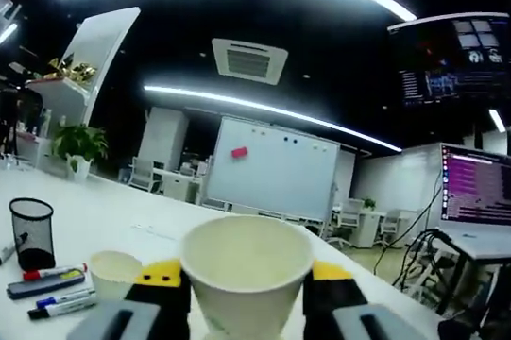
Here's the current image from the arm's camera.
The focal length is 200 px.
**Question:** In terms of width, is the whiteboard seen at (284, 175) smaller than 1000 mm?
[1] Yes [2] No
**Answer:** [1]

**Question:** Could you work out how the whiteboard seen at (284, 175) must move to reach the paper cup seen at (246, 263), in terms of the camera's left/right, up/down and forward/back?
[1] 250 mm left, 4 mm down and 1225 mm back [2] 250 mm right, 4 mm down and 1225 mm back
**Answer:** [1]

